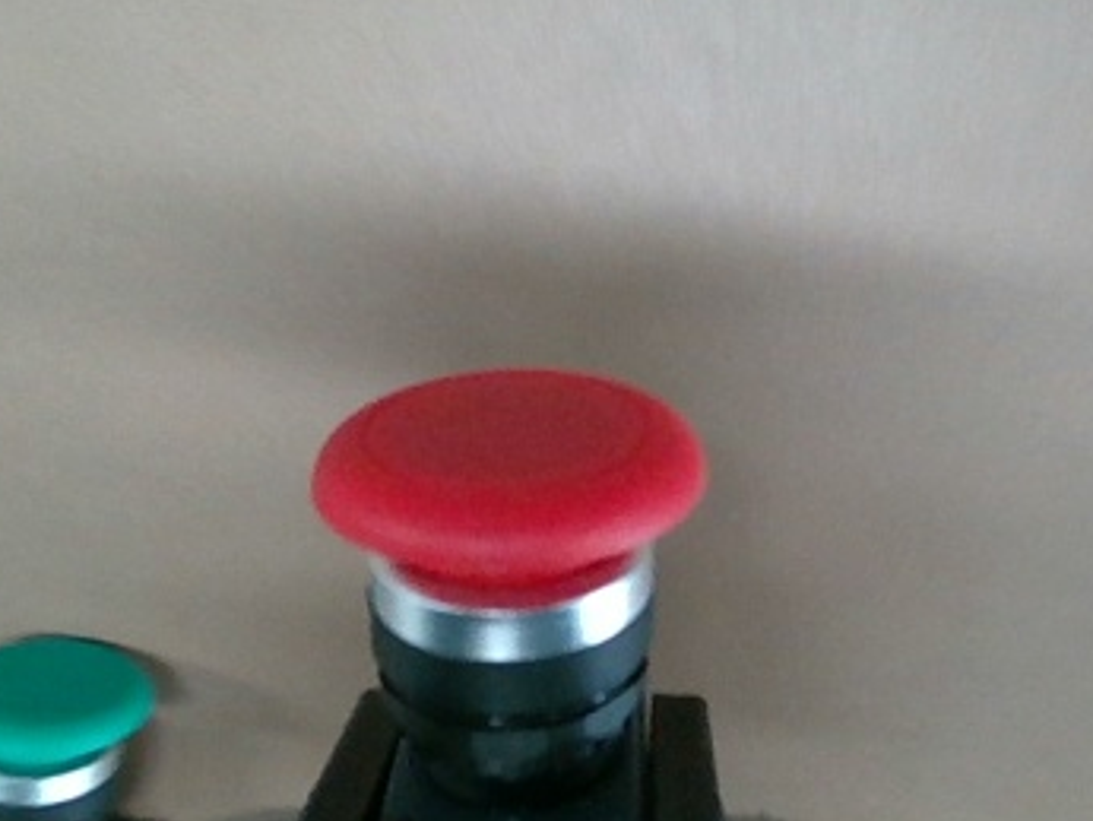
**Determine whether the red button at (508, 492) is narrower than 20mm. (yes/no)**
no

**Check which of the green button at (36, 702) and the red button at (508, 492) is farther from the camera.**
green button

